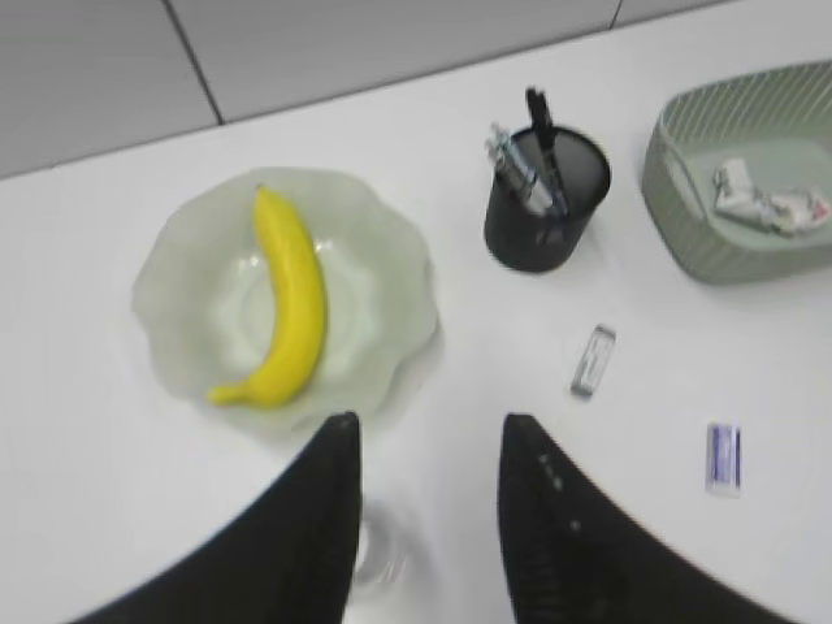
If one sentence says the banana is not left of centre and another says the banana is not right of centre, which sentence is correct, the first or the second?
the second
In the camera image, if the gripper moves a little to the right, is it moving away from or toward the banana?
away from
